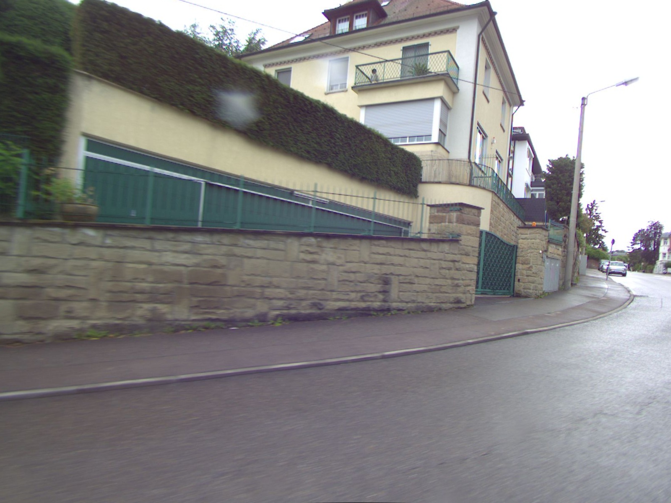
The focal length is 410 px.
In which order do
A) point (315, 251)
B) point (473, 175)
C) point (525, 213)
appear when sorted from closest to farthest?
point (315, 251), point (473, 175), point (525, 213)

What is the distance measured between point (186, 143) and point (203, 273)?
135 inches

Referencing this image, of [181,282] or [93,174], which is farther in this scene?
[93,174]

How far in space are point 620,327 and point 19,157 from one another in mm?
12462

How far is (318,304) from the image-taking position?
347 inches

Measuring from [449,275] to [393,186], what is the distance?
6141mm

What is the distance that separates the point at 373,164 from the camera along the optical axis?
582 inches

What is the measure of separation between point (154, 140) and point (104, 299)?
3590 millimetres

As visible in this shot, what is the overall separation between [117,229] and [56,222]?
2.76ft

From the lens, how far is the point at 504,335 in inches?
319

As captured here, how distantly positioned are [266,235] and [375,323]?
276 cm

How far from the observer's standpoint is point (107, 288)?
23.4 ft

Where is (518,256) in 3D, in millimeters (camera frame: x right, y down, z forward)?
(6665, 185, 14578)

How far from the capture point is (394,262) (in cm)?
987

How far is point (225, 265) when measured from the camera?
7951 millimetres

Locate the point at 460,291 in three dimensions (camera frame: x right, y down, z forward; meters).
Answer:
(3.48, 1.07, 11.28)

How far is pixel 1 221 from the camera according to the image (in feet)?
21.8

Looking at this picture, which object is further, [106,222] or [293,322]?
[293,322]

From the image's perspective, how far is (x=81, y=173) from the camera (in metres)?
8.07

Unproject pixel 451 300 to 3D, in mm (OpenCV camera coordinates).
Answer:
(3202, 1294, 11106)

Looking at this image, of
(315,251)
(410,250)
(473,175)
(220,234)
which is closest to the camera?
(220,234)

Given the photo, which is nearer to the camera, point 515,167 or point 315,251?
point 315,251

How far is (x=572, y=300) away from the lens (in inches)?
515
